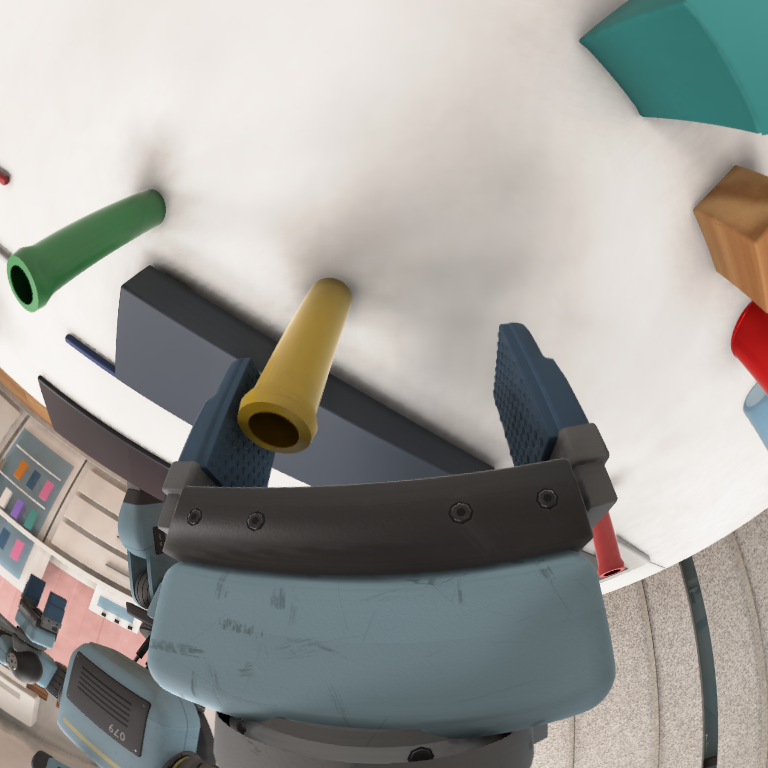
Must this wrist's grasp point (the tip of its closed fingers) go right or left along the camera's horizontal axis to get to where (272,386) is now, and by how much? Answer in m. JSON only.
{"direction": "left", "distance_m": 0.033}

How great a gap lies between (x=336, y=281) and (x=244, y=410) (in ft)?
0.299

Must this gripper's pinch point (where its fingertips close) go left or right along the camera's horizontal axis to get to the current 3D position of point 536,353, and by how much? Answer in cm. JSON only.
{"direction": "right", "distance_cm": 5.1}

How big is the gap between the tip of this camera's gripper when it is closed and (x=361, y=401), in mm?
81

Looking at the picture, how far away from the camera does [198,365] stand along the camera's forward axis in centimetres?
17.3

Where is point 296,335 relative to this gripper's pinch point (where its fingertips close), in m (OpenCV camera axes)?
(-0.031, -0.016, -0.008)

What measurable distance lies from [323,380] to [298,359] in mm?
13

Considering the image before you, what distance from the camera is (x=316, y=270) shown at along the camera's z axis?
0.163 meters

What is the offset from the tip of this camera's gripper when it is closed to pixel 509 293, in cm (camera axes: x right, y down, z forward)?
(6.9, -4.5, 3.0)

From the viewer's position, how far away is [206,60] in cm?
8.5

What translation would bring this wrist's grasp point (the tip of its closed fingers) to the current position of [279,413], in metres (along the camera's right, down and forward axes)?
(-0.030, 0.012, -0.033)

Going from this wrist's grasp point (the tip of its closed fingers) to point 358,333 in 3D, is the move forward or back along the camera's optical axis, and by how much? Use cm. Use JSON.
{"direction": "forward", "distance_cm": 5.6}

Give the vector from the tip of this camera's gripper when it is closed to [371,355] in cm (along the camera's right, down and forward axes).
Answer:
(-0.5, -1.4, 6.6)

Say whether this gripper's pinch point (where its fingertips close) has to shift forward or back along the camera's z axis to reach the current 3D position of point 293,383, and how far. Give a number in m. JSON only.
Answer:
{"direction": "back", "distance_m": 0.026}

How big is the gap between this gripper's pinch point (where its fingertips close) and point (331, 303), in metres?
0.043

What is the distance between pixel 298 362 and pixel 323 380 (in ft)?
0.042

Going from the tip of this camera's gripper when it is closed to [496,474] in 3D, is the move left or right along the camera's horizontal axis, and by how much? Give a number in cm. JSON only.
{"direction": "right", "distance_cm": 2.6}

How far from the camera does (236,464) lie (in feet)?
0.337

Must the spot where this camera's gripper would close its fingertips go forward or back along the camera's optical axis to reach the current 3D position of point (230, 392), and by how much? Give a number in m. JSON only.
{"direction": "back", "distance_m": 0.022}

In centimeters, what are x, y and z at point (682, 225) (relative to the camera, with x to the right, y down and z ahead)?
(16.6, -8.8, 11.5)
